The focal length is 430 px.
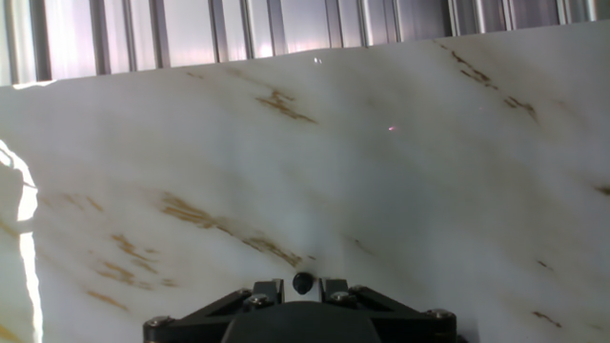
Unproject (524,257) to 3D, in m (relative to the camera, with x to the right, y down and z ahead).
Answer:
(0.147, 0.061, 0.293)

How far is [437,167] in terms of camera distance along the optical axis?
11.52 inches

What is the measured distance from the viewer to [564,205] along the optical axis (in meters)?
0.295

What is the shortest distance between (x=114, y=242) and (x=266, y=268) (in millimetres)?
101

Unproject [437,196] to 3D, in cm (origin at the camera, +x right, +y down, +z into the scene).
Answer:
(8.8, 2.0, 29.2)

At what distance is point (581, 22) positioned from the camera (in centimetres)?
30.1

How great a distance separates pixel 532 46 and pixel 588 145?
7.8cm

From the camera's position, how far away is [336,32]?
0.975 feet

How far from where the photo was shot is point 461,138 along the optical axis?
0.294 metres

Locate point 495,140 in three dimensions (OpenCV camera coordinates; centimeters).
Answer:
(12.8, -1.8, 29.5)

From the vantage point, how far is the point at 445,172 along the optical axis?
0.960 feet

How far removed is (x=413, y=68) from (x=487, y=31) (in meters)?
0.060

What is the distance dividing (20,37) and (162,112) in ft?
0.356

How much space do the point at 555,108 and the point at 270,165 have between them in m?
0.199

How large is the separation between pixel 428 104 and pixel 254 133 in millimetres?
120

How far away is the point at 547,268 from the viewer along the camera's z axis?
0.962 ft

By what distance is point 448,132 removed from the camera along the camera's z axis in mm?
294

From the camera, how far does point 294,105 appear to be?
291 mm
